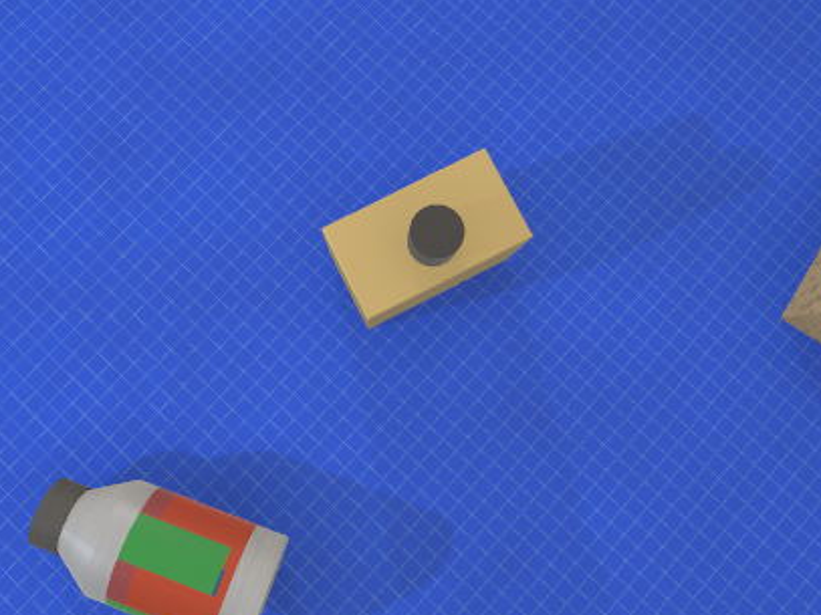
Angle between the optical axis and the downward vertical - 6°
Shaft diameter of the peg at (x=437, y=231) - 2.1 cm
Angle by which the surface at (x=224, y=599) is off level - 1°
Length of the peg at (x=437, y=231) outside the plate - 2.2 cm
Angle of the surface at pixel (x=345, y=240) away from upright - 90°
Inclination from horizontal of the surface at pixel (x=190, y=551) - 28°
